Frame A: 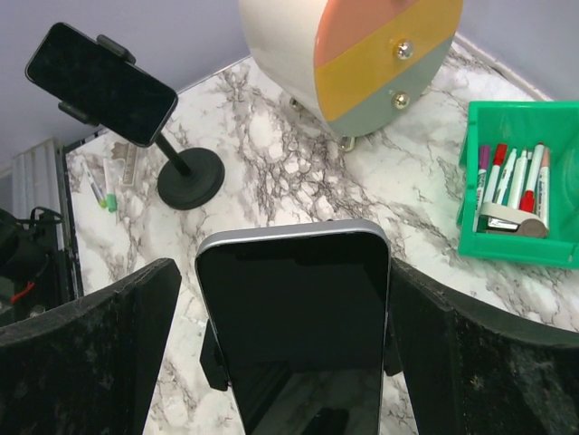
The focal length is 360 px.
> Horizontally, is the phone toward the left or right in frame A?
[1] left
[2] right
1
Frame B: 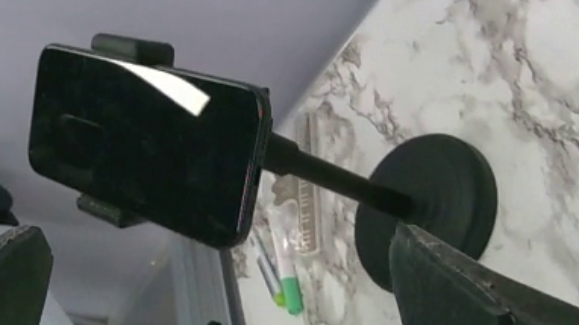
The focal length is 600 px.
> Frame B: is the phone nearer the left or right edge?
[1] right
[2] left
2
